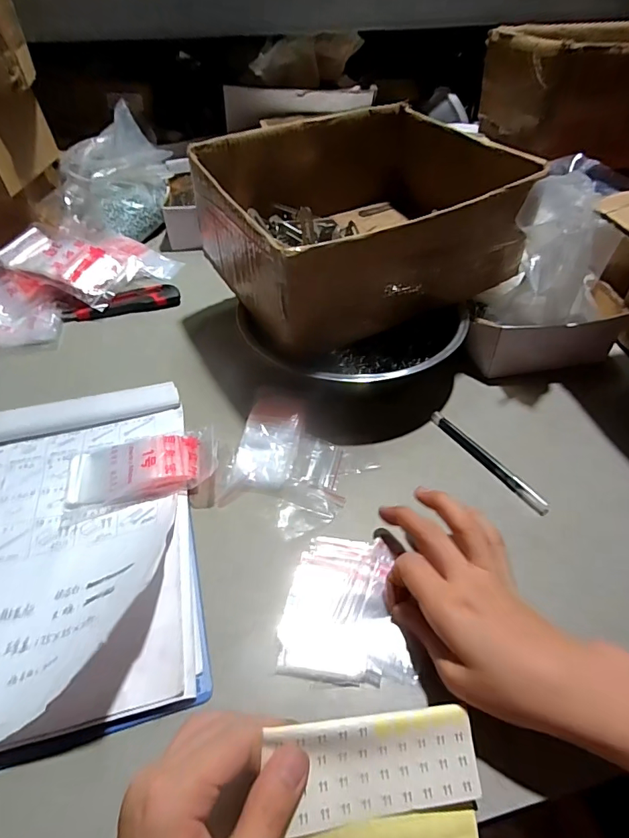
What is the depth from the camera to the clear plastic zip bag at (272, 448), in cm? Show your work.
Edge pixels: (285, 397), (255, 487)
Physical size parallel to the image plane: about 9.4 cm
Size in the image = sqrt((285 - 255)^2 + (487 - 397)^2) = 95 px
Focal length: about 450 px
Distance from the camera = focal length * physical size / size in the image = 450 * 9.4 / 95 = 44.5 cm
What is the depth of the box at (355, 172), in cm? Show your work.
Edge pixels: (201, 246), (545, 174)
Physical size parallel to the image plane: about 40.1 cm
Size in the image = sqrt((545 - 201)^2 + (246 - 174)^2) = 351 px
Distance from the camera = focal length * physical size / size in the image = 450 * 40.1 / 351 = 51.4 cm
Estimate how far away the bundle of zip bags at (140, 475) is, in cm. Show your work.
Edge pixels: (68, 471), (216, 468)
Physical size parallel to the image plane: about 13.7 cm
Size in the image = sqrt((216 - 68)^2 + (471 - 468)^2) = 148 px
Distance from the camera = focal length * physical size / size in the image = 450 * 13.7 / 148 = 41.7 cm
